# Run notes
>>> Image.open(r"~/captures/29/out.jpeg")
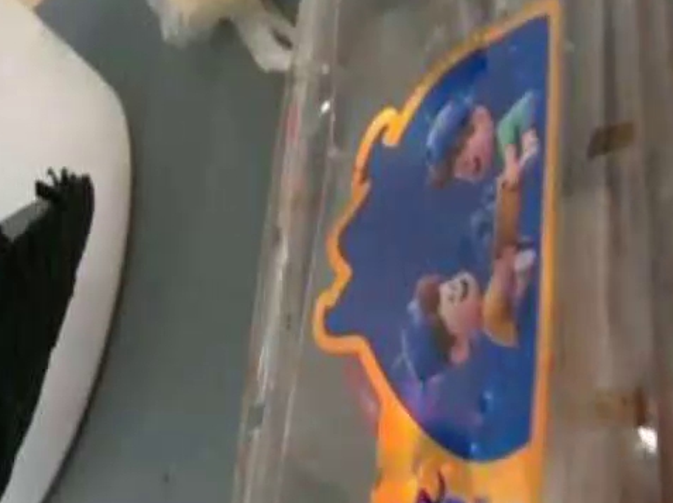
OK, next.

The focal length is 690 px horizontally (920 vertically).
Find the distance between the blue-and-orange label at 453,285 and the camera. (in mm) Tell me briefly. Approximately 121 mm.
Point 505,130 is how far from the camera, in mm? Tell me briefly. I'd say 121 mm.
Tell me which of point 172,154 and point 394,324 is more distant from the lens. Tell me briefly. It's point 172,154.
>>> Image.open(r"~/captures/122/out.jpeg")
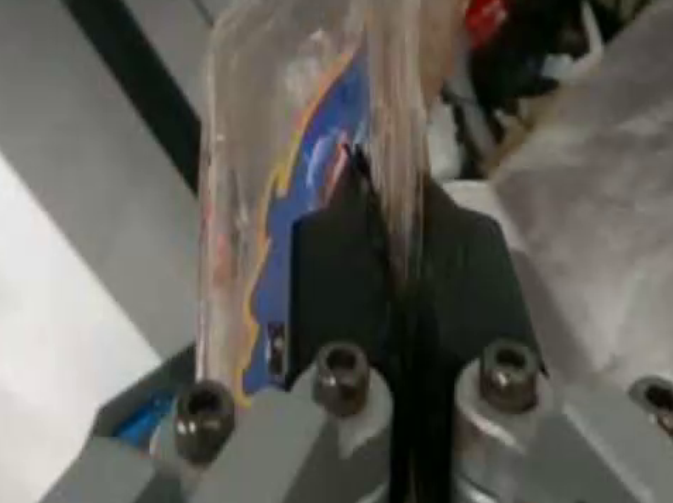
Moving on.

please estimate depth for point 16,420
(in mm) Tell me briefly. The camera is 935 mm from point 16,420.
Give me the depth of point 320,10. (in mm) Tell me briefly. It's about 146 mm away.
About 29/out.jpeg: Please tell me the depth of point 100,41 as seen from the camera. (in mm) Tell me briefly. Point 100,41 sits about 390 mm away.
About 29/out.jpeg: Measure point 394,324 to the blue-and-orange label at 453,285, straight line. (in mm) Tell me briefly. Somewhere around 13 mm.
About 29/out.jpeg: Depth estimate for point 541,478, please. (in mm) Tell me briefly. 103 mm or so.
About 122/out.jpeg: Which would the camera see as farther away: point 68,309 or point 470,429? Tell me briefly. That would be point 68,309.
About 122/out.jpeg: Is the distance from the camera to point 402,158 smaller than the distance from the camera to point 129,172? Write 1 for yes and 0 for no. 1
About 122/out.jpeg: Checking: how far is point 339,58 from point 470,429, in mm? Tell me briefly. approx 71 mm
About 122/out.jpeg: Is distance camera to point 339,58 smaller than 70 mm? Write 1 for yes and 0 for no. 0
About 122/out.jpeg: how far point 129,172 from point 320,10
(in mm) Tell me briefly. Roughly 799 mm in a straight line.
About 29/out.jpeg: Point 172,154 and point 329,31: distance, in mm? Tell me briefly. I'd say 146 mm.
